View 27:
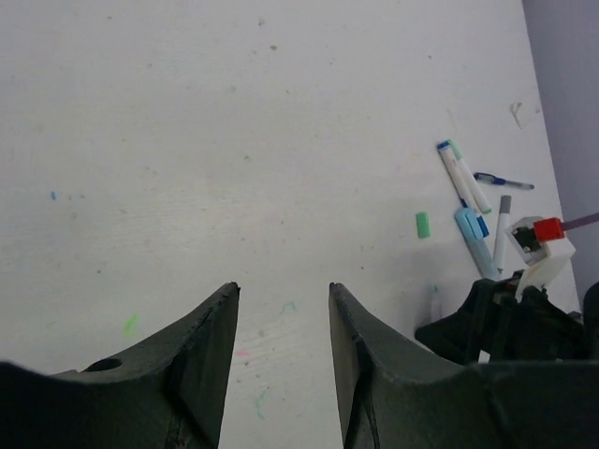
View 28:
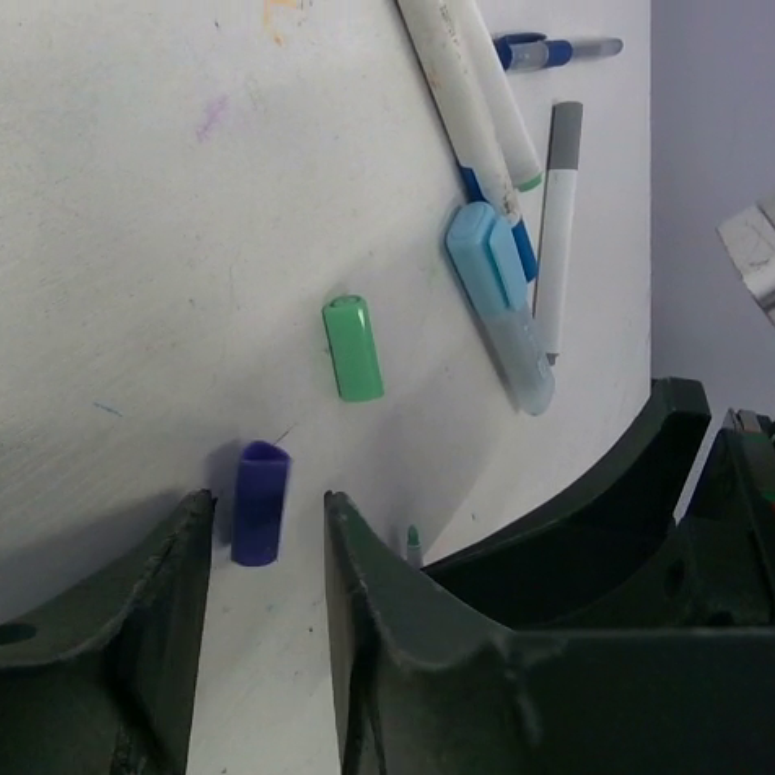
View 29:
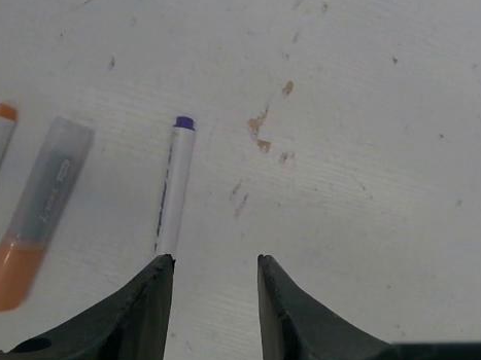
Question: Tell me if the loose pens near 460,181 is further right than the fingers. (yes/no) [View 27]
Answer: yes

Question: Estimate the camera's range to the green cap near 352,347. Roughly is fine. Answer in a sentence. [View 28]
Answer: It's 18 centimeters away.

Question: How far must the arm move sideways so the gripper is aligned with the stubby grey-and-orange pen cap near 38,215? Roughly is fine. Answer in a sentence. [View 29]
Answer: I'd say 10 centimeters left.

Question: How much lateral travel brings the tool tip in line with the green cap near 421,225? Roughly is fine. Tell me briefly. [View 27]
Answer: For the green cap near 421,225: 15 centimeters right.

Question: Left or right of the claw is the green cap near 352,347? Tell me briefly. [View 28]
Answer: Looks like right.

